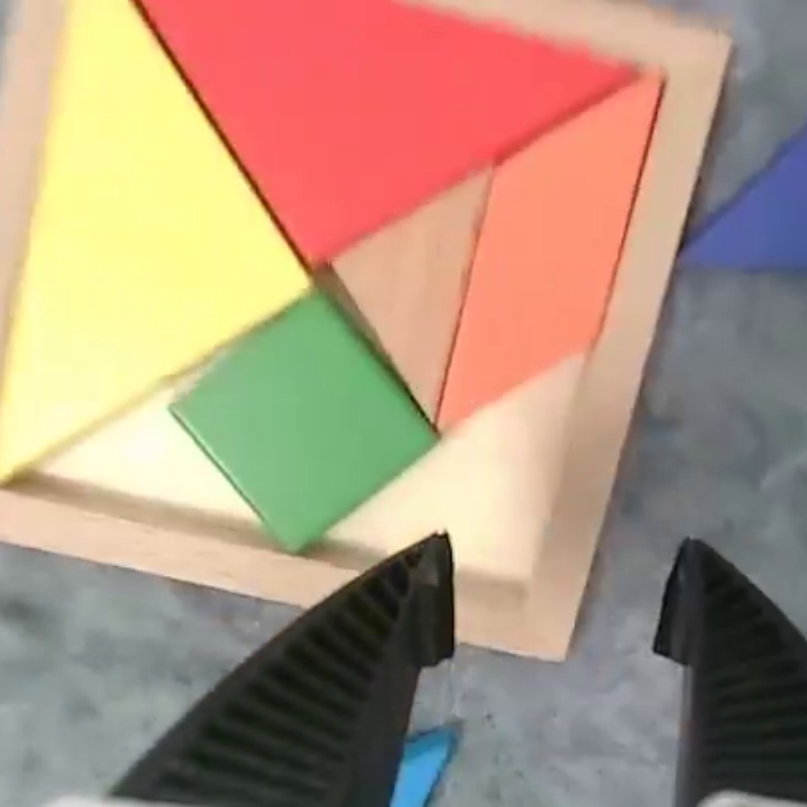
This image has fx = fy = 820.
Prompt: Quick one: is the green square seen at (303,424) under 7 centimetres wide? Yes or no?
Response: Yes.

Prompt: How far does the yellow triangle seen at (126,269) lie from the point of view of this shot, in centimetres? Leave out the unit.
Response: 15

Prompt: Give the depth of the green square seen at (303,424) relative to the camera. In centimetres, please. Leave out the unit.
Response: 15

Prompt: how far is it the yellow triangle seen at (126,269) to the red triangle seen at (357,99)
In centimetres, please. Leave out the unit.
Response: 5

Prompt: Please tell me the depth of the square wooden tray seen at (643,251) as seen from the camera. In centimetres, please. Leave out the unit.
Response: 15

